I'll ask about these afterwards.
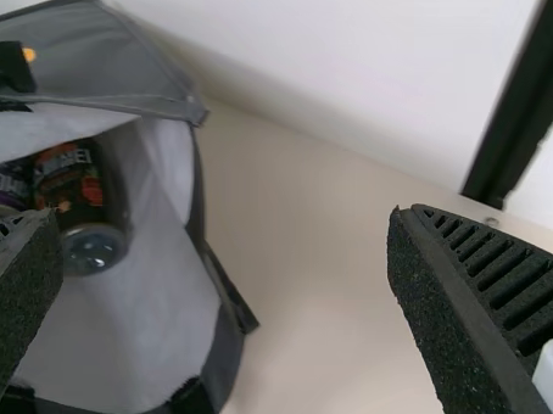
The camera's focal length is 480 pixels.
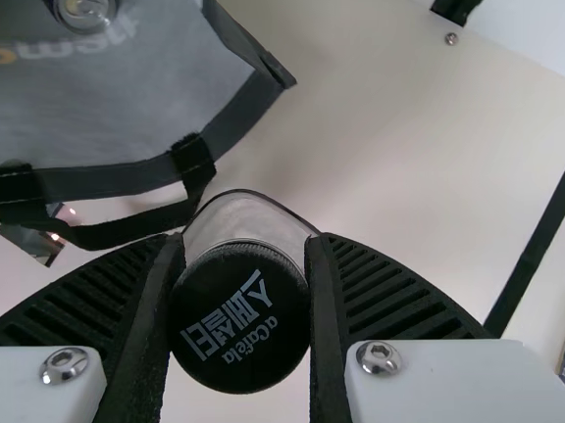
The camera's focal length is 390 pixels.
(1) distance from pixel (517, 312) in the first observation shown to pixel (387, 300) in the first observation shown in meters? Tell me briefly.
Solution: Somewhere around 0.331m.
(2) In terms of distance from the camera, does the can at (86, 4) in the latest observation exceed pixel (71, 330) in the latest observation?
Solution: yes
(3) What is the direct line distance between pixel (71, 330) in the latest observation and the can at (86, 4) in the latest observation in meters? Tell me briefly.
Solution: About 0.370m apart.
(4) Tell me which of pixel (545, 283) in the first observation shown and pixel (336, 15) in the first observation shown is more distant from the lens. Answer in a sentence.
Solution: Pixel (336, 15) in the first observation shown is further.
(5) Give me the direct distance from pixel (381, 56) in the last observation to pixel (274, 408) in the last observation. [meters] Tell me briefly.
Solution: 0.364m or so.
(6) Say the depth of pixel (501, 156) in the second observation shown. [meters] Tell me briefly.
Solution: Depth: 0.386m.
